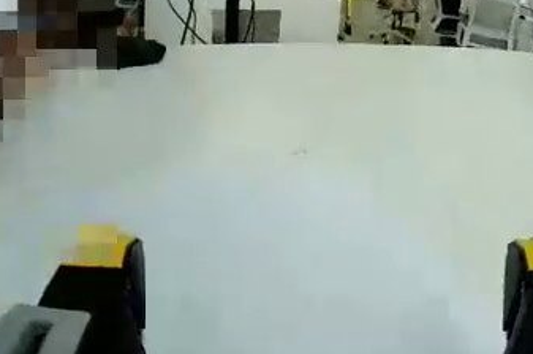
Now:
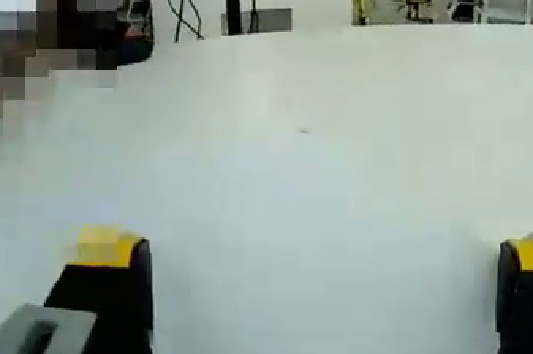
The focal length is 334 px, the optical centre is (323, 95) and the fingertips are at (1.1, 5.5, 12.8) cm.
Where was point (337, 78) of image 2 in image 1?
[338, 98]
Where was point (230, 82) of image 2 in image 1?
[230, 94]
